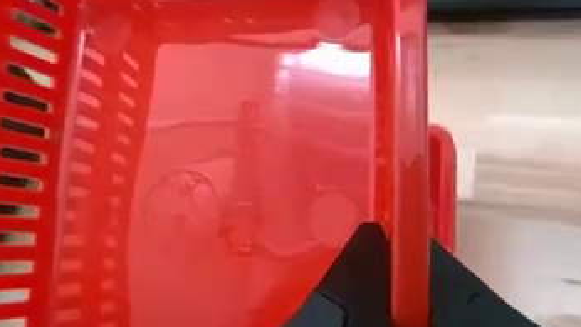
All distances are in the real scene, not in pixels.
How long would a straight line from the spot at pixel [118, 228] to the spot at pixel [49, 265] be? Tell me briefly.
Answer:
I get 2.1 cm.
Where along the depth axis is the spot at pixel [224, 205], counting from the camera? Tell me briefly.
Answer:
Maybe 14.6 cm.
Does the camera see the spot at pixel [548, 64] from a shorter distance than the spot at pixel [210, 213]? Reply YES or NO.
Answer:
NO.
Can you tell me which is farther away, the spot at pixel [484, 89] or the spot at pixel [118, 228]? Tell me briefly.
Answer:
The spot at pixel [484, 89] is farther.
